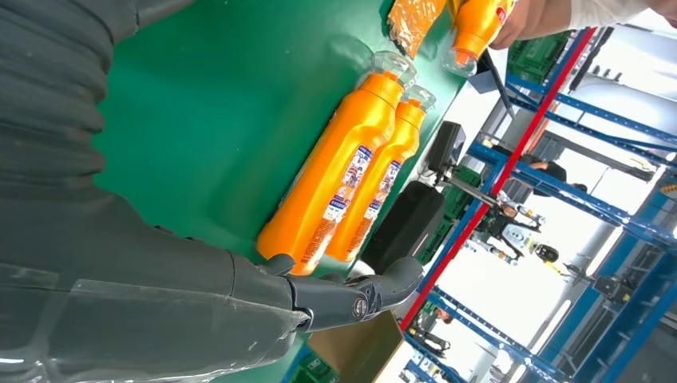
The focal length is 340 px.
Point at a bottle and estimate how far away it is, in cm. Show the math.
Position in the image: (401, 148)
Edges: (341, 260), (426, 90)
Span in the image = √((426 - 341)² + (260 - 90)²) = 190 px
Actual span ≈ 29.2 cm
Distance = focal length · actual span / span in the image = 340 · 29.2 / 190 = 52.3 cm
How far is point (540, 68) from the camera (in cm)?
230.2
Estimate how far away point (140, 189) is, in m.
0.273
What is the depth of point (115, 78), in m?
0.216
